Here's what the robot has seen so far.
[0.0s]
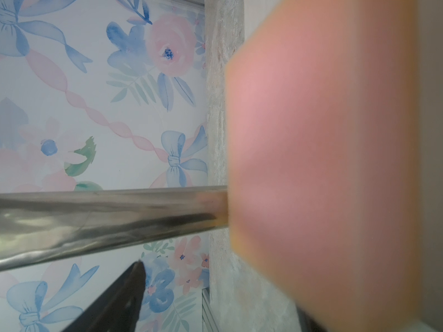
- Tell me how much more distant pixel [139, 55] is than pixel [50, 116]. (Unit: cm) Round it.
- approximately 6 cm
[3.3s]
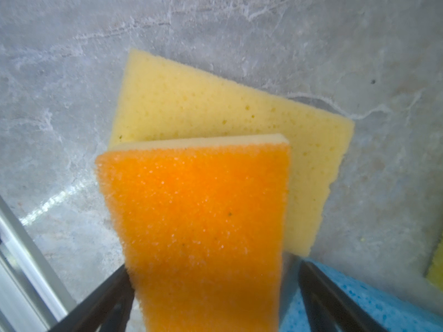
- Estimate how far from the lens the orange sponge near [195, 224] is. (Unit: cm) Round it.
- approximately 7 cm
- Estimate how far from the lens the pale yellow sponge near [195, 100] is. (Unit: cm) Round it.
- approximately 10 cm
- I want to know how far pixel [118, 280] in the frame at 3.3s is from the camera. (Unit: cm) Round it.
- approximately 8 cm
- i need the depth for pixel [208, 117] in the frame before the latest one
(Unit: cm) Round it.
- approximately 45 cm
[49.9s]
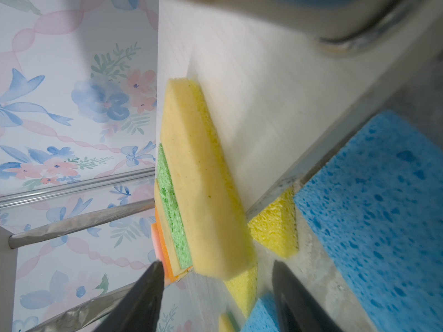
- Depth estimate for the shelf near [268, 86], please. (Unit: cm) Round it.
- approximately 8 cm
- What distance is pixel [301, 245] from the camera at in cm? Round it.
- approximately 16 cm
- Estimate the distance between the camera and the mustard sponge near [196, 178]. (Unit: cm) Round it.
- approximately 11 cm
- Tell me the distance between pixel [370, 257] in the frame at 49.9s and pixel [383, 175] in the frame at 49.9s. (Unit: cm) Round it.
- approximately 4 cm
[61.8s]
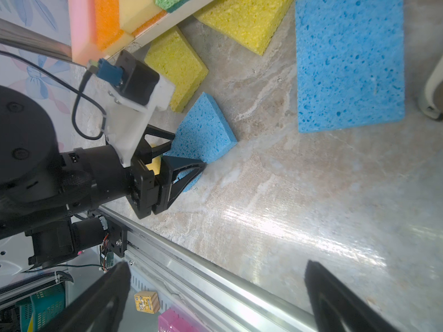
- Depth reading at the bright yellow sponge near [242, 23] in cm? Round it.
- approximately 21 cm
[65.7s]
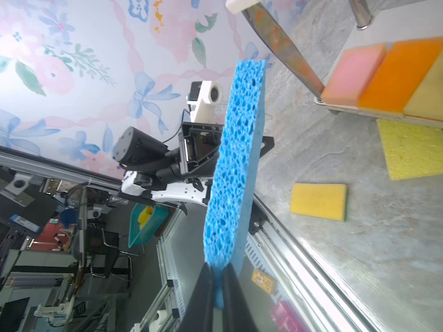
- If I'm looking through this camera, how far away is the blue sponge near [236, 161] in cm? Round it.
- approximately 10 cm
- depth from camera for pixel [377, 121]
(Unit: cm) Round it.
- approximately 38 cm
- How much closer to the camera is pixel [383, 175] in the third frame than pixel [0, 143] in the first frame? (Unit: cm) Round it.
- 26 cm
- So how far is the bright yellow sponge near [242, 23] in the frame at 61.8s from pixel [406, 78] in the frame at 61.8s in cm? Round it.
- approximately 16 cm
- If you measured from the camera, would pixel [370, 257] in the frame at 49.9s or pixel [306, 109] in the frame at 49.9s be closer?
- pixel [306, 109] in the frame at 49.9s
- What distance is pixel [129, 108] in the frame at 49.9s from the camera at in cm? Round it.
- approximately 56 cm
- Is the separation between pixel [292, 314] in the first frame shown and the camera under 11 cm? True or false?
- false
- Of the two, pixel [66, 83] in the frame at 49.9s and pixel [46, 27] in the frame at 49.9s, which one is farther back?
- pixel [66, 83] in the frame at 49.9s
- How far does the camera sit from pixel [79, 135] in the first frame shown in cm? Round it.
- approximately 40 cm
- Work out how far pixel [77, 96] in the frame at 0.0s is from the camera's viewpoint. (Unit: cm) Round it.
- approximately 40 cm
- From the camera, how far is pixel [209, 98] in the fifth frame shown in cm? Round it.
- approximately 29 cm
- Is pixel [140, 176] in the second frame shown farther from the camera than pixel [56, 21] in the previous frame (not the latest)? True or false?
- false
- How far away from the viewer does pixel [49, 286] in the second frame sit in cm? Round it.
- approximately 12 cm
